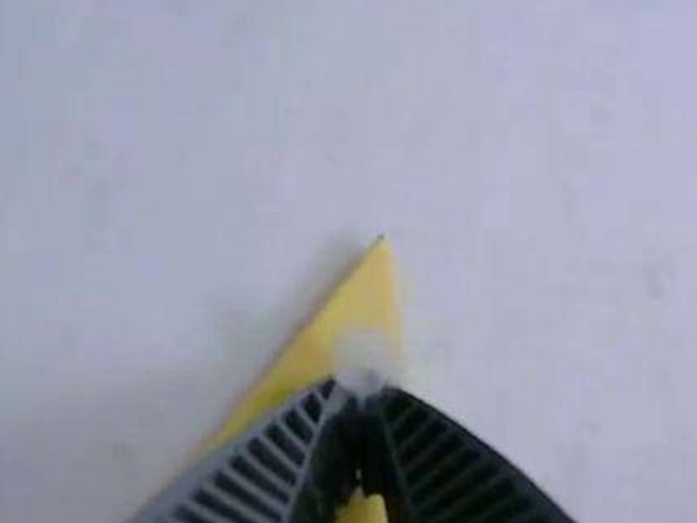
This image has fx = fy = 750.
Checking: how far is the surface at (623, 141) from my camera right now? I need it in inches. 6.8 inches.
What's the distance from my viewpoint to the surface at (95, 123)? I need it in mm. 144 millimetres.
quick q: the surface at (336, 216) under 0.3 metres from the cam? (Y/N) Y.
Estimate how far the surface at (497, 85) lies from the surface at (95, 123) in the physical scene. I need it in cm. 8.6 centimetres.
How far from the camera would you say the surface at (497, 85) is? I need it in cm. 16.9 centimetres.
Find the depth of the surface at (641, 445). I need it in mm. 148 millimetres.
